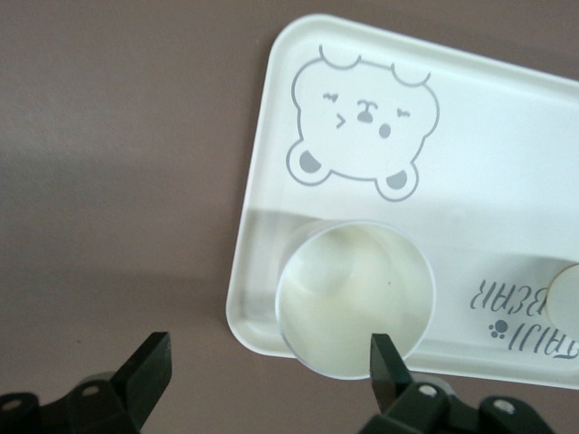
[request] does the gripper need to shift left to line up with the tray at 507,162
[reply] No
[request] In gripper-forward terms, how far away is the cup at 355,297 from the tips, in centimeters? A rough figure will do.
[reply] Approximately 7 centimeters
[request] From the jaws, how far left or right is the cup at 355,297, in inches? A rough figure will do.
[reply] 2 inches right
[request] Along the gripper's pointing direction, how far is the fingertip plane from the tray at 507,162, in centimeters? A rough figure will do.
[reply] Approximately 10 centimeters
